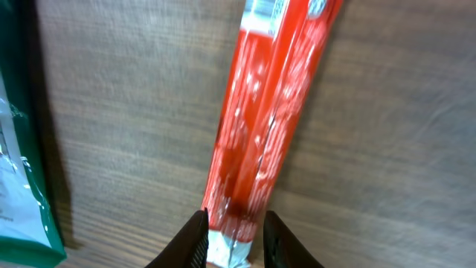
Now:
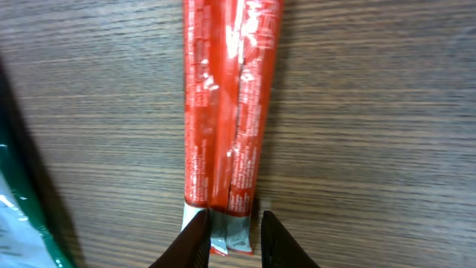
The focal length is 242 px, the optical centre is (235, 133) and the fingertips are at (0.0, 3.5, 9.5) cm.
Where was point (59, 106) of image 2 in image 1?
[86, 89]
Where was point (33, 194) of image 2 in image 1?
[39, 166]
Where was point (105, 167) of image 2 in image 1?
[117, 153]
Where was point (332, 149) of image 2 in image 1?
[327, 177]
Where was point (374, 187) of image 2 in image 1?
[354, 213]
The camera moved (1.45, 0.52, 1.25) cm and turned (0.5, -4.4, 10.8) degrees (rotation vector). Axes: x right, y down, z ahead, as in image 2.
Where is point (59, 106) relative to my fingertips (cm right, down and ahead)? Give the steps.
In image 1: (86, 89)
Lens distortion: small
Corrected for the turn = (86, 89) rotated by (-0.5, 4.4, -10.8) degrees = (106, 119)
Parallax in x = 106 - 59 = 47 px
Pixels from centre = 106 - 235 = -129 px
Depth = (focal length · move right - pixels from centre · move ahead) / parallax = (242 · 1.45 - (-129) · 1.25) / 47 = (350.9 - (-161.25)) / 47 = 512.15 / 47 = 10.9 cm
Right of the camera ≈ -8.1 cm
Down from the camera ≈ -1.3 cm
From the fingertips = (right, down, depth) - fingertips = (-8.1, -1.3, 10.9) - (0.0, 3.5, 9.5) = (-8.1, -4.8, 1.4) cm
Is that point where the fingertips would close? no
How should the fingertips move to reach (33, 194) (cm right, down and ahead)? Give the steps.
In image 1: (39, 166)
Lens distortion: small
Corrected for the turn = (39, 166) rotated by (-0.5, 4.4, -10.8) degrees = (77, 199)
Parallax in x = 77 - 33 = 44 px
Pixels from centre = 77 - 235 = -158 px
Depth = (focal length · move right - pixels from centre · move ahead) / parallax = (242 · 1.45 - (-158) · 1.25) / 44 = (350.9 - (-197.5)) / 44 = 548.4 / 44 = 12.5 cm
Right of the camera ≈ -10.6 cm
Down from the camera ≈ 3.2 cm
From the fingertips = (right, down, depth) - fingertips = (-10.6, 3.2, 12.5) - (0.0, 3.5, 9.5) = (-10.6, -0.3, 3.0) cm
Is that point where the fingertips would close? no
